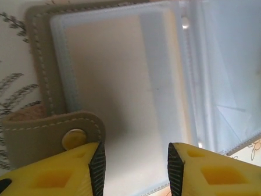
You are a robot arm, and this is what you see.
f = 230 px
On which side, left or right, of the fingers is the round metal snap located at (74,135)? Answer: left
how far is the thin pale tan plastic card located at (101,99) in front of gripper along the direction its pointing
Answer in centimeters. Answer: 1.6 cm
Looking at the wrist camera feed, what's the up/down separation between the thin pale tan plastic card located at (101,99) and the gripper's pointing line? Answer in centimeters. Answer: up by 1.6 cm
